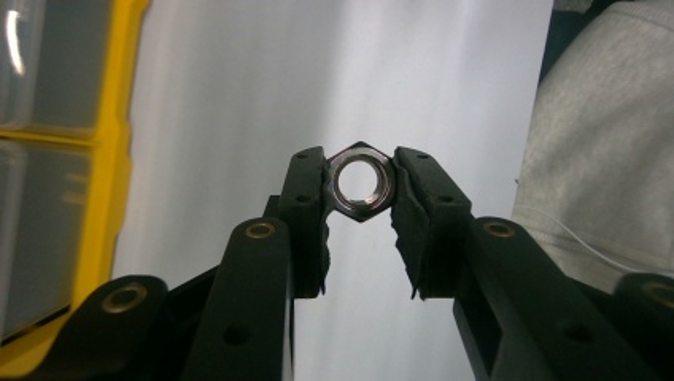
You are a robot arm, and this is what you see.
The estimated depth of the spot at [398, 269] from the camera is 27 cm.
The estimated depth of the spot at [59, 30] from the camera is 20 cm.
The estimated depth of the spot at [340, 67] from the camera is 26 cm.
The estimated depth of the spot at [395, 338] from the camera is 28 cm.
The estimated depth of the spot at [331, 130] from the camera is 27 cm.
The estimated depth of the spot at [59, 227] from the camera is 22 cm.
The spot at [296, 353] appears at a camera distance of 28 cm.
The segment joining the spot at [398, 269] and the spot at [340, 67] has a length of 16 cm.
